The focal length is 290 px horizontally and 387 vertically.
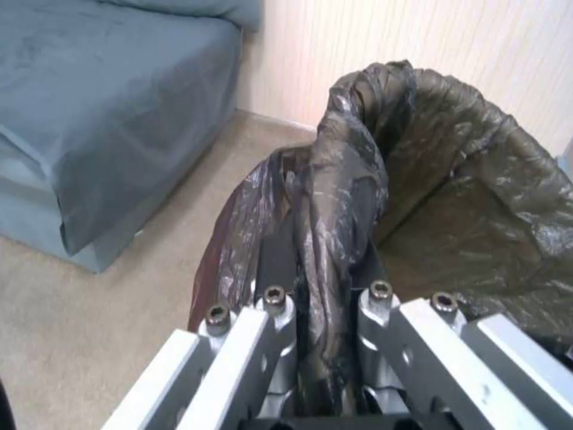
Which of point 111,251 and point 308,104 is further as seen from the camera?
point 308,104

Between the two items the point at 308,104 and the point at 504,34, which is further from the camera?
the point at 308,104

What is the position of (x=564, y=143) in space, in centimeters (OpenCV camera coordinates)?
(99.2, -20.4, 101.3)

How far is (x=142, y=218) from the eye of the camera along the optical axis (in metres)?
0.727

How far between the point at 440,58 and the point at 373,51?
8.79 inches

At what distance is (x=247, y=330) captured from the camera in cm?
8.4

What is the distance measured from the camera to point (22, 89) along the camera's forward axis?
0.473m

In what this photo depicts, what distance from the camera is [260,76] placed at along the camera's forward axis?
1.162 meters

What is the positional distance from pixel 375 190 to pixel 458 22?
104.5 cm

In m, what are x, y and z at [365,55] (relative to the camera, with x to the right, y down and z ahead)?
(0.291, -0.438, 1.031)

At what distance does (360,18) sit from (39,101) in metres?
0.908

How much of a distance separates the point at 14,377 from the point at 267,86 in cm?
99.0

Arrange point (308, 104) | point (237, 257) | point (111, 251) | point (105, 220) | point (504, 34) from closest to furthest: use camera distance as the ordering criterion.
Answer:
point (237, 257), point (105, 220), point (111, 251), point (504, 34), point (308, 104)

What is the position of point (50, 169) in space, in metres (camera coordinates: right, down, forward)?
(-0.327, -0.054, 0.406)

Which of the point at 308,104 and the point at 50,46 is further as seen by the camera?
the point at 308,104

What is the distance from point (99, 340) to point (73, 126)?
289 mm

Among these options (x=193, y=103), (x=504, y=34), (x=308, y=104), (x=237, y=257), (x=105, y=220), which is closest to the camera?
(x=237, y=257)

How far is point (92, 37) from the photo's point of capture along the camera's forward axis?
694 mm

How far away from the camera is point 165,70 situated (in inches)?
25.64

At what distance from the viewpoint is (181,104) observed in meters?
0.706

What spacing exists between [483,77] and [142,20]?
3.612ft

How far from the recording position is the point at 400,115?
196mm

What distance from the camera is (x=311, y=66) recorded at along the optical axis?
109.8cm
